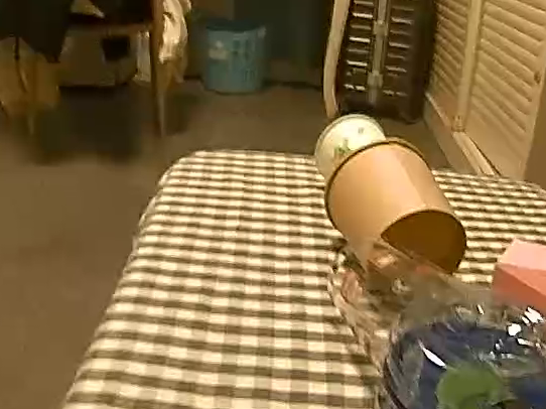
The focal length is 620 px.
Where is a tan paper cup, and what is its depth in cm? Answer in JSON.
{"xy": [386, 193], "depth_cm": 41.1}
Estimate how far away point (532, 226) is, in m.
0.528
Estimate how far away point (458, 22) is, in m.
2.076
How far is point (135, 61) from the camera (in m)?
2.533
